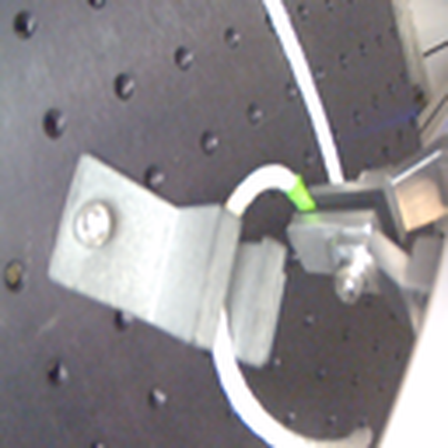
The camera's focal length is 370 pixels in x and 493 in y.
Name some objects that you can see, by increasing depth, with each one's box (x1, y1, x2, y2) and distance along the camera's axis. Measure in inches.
1. silver screw: [74, 203, 112, 248], 3.8 in
2. metal bracket: [49, 154, 287, 368], 4.2 in

